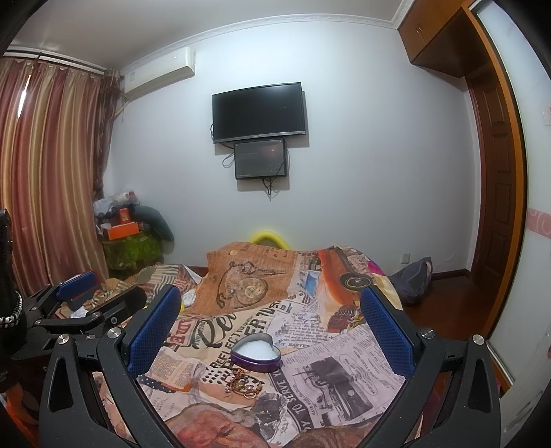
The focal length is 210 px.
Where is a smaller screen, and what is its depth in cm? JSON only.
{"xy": [261, 159], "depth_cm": 153.5}
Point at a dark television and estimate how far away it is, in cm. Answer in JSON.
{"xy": [259, 112], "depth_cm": 145.4}
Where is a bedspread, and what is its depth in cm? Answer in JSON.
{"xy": [310, 327], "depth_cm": 48.2}
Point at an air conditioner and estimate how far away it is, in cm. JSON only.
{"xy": [158, 74], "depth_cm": 142.3}
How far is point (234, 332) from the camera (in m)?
0.477
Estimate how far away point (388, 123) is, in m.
1.354
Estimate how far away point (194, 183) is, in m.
1.736
